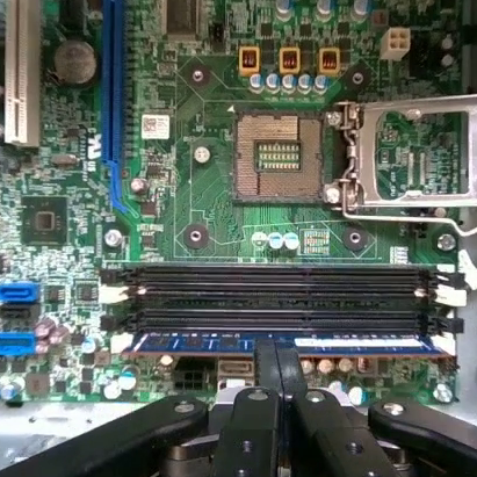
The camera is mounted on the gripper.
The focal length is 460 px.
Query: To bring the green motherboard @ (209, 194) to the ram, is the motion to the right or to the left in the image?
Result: right
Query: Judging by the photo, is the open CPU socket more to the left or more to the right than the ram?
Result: left
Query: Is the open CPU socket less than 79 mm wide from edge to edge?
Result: yes
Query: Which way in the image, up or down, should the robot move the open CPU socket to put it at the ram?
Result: down
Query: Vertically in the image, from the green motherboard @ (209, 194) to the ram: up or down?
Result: down
